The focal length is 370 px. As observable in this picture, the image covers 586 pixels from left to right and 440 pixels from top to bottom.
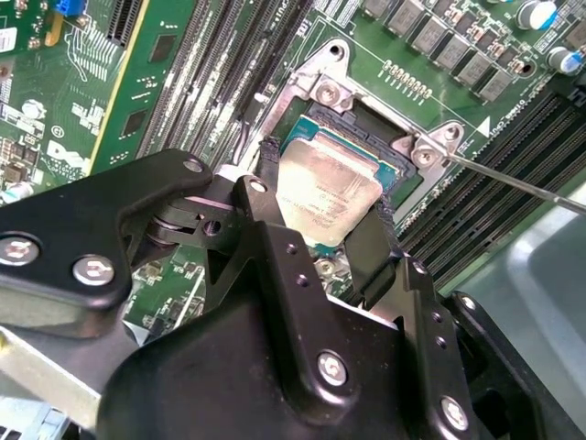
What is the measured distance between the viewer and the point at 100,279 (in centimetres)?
6.1

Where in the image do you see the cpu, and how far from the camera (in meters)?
[327,192], 0.143 meters

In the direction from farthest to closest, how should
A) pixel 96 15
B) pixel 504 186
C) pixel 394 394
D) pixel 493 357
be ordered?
1. pixel 504 186
2. pixel 96 15
3. pixel 493 357
4. pixel 394 394

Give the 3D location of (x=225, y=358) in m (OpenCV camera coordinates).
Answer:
(-0.011, 0.024, 0.061)

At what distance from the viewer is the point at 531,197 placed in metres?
0.15

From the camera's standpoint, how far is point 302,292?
7.4 centimetres

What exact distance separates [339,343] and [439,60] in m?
0.10

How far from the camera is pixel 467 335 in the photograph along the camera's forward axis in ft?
0.34

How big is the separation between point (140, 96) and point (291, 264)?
0.09m

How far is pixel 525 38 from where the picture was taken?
0.408 ft

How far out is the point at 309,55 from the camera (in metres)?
0.13

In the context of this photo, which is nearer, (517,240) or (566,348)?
(566,348)

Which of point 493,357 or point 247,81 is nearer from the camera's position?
point 493,357

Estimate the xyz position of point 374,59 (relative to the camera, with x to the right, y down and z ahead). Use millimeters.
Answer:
(30, -57, 130)

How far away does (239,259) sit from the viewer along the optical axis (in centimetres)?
9.1

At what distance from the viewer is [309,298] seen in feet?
0.24

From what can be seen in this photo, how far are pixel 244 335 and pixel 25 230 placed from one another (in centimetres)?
4.2

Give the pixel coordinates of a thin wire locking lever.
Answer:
(515, 182)

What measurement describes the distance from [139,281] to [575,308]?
0.20m
